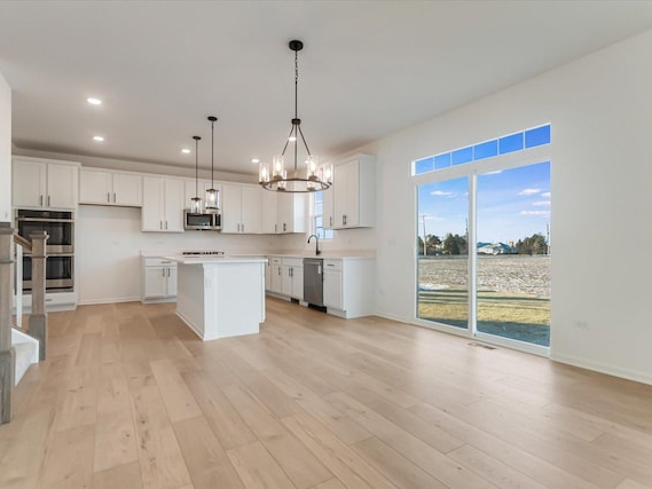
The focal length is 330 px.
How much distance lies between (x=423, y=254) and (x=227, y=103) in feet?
11.0

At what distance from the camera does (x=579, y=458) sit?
1.85 m

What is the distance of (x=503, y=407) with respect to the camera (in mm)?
2426

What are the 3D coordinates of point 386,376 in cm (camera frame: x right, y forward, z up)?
(53, 296, -116)

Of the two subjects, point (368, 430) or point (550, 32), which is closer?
point (368, 430)

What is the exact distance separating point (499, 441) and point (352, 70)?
10.9 ft

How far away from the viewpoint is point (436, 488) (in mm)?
1593

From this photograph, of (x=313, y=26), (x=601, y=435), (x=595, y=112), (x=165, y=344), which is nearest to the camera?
(x=601, y=435)

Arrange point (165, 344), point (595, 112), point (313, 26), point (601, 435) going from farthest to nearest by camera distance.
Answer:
point (165, 344) > point (595, 112) > point (313, 26) > point (601, 435)

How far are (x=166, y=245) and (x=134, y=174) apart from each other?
159 cm

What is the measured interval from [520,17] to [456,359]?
3.04 meters

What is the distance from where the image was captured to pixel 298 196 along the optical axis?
295 inches

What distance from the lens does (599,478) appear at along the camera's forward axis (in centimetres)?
170

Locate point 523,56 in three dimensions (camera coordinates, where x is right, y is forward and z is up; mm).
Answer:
(1843, 3210, 1764)

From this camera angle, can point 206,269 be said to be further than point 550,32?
Yes

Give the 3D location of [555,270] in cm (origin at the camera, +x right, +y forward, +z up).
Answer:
(232, 349, -27)

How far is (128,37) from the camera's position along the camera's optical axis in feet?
9.12

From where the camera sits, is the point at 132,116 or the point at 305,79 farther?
the point at 132,116

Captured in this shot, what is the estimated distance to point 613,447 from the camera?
1.97 metres

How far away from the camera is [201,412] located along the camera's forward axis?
2.25 meters

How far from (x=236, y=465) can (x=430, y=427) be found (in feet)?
3.90

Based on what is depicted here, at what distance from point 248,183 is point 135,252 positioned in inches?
112

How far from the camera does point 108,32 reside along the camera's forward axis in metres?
2.72
